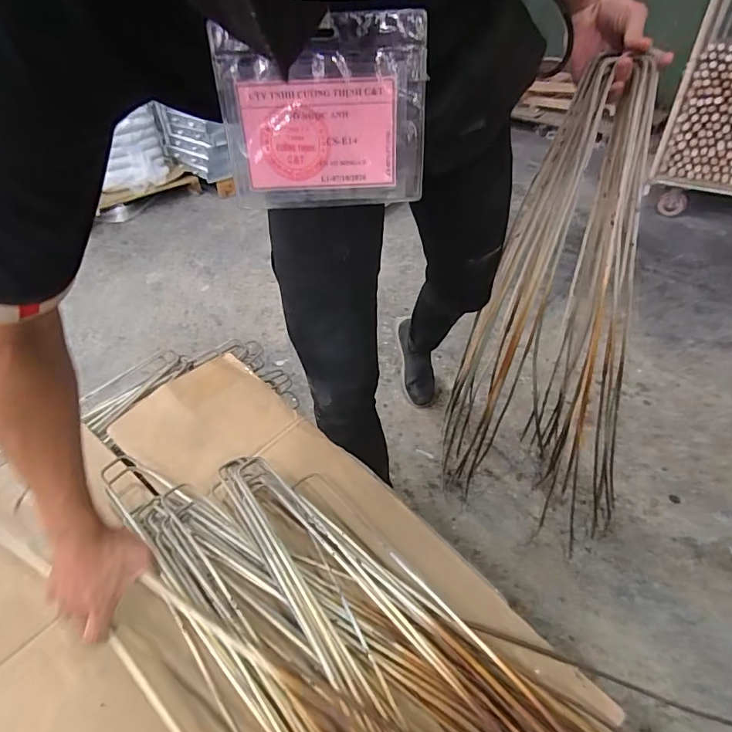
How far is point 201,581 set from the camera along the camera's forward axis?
0.592m

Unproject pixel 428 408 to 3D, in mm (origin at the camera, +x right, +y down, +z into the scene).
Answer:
(189, 126, 1361)

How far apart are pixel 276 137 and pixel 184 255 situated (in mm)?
2229

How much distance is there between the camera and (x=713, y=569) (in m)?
0.980

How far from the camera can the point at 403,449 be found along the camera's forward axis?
128.4 centimetres

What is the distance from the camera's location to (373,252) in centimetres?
66.3

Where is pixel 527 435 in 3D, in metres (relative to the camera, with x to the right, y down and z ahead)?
(0.432, 0.186, 1.215)

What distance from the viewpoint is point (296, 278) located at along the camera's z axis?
621 mm

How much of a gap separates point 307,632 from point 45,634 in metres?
0.324

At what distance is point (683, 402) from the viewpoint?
1372mm

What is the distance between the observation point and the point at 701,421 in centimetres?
127.8

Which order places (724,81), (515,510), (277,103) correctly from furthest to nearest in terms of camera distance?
(724,81) → (515,510) → (277,103)

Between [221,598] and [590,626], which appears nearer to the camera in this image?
[221,598]

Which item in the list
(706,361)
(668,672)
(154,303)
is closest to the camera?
(668,672)

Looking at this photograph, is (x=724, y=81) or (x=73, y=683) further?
(x=724, y=81)

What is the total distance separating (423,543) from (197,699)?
1.212ft

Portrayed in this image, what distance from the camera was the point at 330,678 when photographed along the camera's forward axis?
1.878ft

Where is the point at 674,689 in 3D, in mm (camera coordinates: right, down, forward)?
(552, 578, 820)

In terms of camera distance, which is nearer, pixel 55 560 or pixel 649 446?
pixel 55 560

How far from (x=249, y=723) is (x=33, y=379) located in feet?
1.548

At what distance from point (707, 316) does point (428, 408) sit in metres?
1.187

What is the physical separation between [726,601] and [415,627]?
28.65 inches

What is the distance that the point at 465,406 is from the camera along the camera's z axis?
119.3 centimetres
